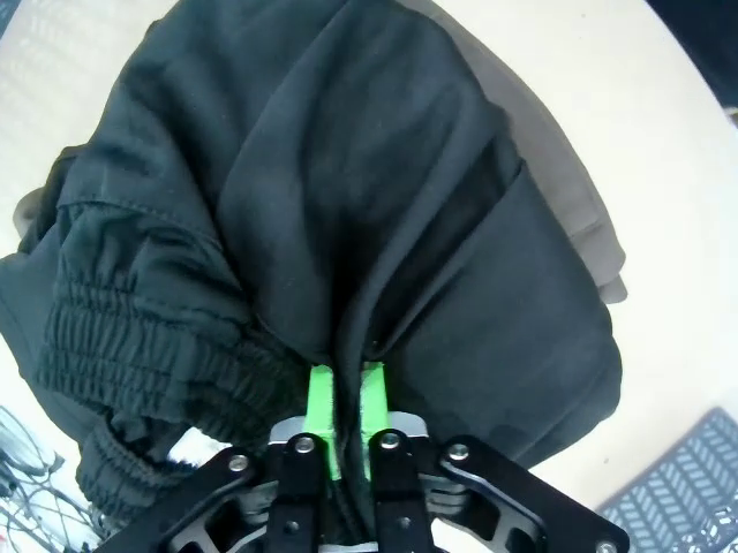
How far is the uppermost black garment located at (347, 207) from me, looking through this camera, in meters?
0.135
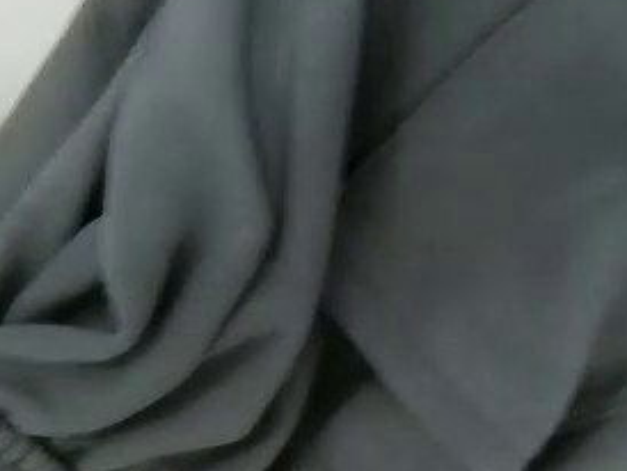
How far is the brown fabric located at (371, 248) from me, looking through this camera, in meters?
0.193
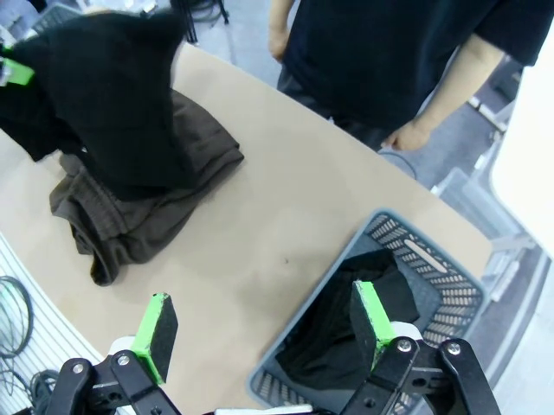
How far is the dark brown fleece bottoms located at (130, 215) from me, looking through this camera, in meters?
0.460
